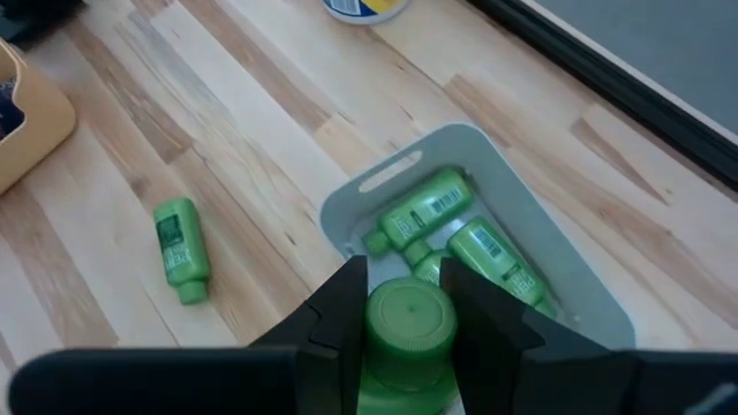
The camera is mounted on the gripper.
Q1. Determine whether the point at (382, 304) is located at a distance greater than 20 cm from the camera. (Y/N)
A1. N.

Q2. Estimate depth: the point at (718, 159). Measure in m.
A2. That's 0.317 m.

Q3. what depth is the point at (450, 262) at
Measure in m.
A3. 0.103 m or so.

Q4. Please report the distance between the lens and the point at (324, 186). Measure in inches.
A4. Roughly 14.5 in.

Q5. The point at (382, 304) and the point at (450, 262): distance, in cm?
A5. That's roughly 2.8 cm.

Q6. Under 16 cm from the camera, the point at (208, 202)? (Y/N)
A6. N.

